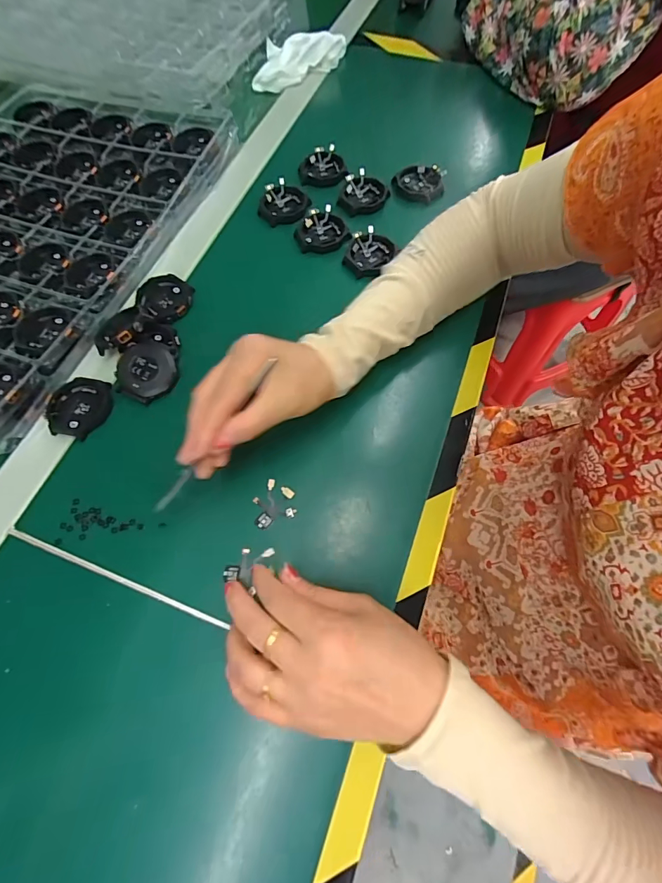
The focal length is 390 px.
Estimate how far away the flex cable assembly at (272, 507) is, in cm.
29.5
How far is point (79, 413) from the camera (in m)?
0.326
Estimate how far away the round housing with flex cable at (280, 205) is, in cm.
41.7
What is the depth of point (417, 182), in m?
0.417
